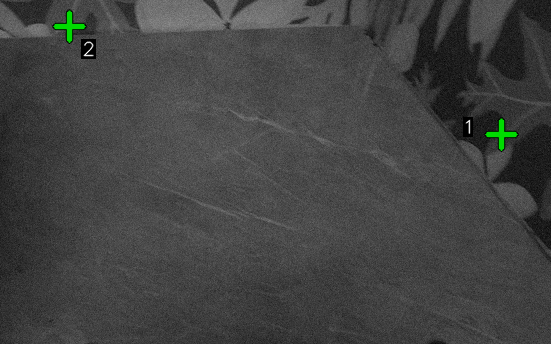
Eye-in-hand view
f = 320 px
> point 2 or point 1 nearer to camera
point 1
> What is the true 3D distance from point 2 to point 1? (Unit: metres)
0.511
